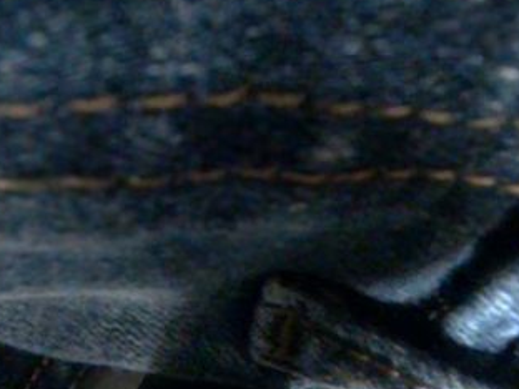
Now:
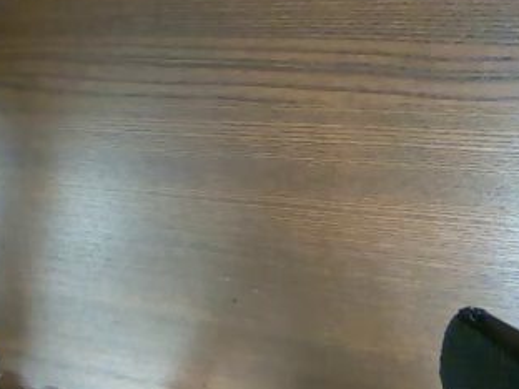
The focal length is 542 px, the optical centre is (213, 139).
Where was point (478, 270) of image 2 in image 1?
out of view
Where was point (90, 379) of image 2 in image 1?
out of view
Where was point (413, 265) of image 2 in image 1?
out of view
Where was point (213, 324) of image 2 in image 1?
out of view
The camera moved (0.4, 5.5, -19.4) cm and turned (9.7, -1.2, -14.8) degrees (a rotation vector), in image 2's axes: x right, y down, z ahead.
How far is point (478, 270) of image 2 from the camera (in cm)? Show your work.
Same point in image 1: out of view, so can't triangulate
Estimated depth ≈ 30.6 cm
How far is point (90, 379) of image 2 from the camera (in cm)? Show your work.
Same point in image 1: out of view, so can't triangulate
Estimated depth ≈ 47.4 cm
